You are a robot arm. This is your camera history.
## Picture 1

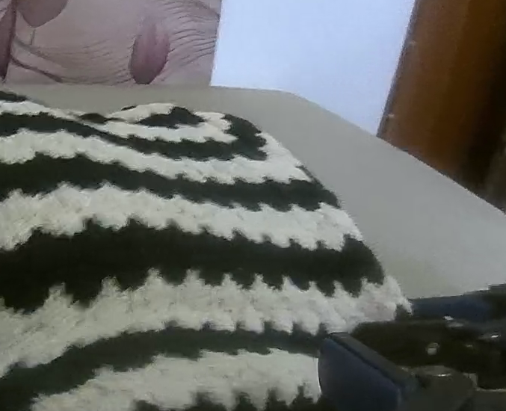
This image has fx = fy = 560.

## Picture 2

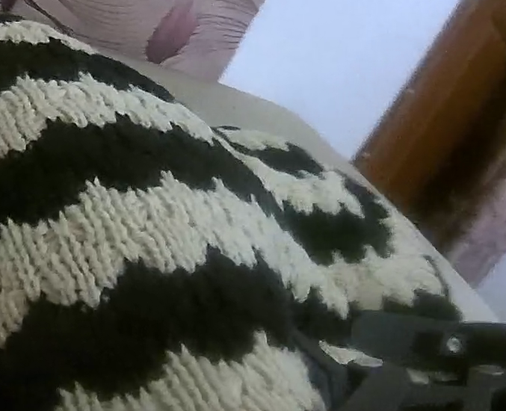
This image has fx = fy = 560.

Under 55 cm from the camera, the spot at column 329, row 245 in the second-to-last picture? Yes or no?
Yes.
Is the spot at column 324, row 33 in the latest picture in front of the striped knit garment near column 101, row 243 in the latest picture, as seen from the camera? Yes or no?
No.
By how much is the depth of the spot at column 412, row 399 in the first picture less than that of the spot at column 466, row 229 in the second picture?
111.5 cm.
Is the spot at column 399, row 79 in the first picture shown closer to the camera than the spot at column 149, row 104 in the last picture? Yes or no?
No.
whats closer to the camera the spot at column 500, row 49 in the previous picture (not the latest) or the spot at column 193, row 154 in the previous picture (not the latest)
The spot at column 193, row 154 in the previous picture (not the latest).
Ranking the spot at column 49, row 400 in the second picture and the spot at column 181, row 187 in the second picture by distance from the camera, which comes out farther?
The spot at column 181, row 187 in the second picture.
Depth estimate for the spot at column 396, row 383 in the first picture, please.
9.9 cm.
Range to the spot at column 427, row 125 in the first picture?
103.9 cm.
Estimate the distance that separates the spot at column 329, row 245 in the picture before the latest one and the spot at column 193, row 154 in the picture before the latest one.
7.6 cm.
